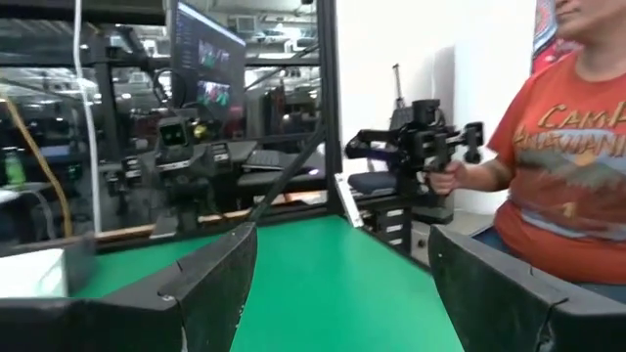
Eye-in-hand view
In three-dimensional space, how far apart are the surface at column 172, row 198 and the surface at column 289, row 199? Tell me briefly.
Approximately 30.4 cm.

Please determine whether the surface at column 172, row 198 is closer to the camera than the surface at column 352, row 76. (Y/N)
Y

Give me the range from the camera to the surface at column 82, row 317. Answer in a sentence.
Its depth is about 4.0 cm.

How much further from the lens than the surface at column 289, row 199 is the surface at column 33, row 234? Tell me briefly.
91.8 cm behind.

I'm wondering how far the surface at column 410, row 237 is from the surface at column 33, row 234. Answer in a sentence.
My estimate is 210.1 cm.

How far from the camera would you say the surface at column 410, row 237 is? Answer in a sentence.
It's about 93.1 cm away.

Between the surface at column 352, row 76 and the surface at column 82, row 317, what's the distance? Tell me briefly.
About 341.9 cm apart.

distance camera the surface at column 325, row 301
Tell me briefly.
44.2 cm.

